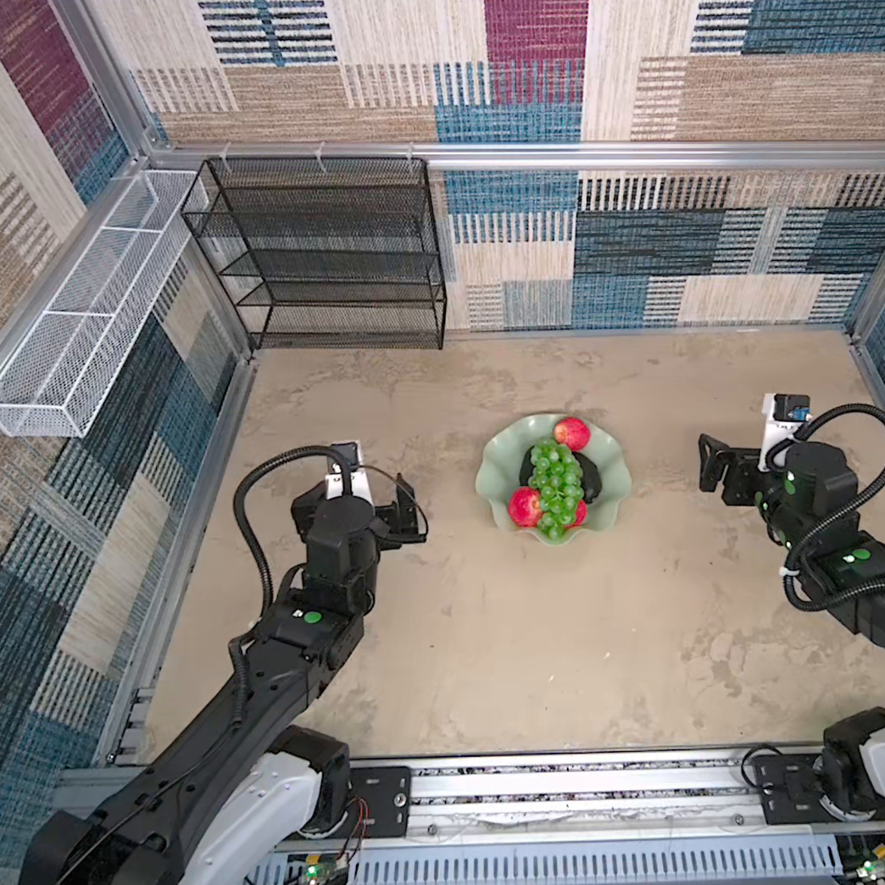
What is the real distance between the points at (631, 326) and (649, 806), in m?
0.817
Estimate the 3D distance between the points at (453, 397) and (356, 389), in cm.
17.7
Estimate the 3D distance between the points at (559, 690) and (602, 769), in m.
0.101
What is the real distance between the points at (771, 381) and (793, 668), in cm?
50.2
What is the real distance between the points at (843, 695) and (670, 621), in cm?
23.0
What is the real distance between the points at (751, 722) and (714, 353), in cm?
63.9
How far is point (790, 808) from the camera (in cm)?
73.9
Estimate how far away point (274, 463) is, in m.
0.585
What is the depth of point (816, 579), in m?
0.617
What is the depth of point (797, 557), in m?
0.631
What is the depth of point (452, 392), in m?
1.152
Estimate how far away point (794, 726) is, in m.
0.804
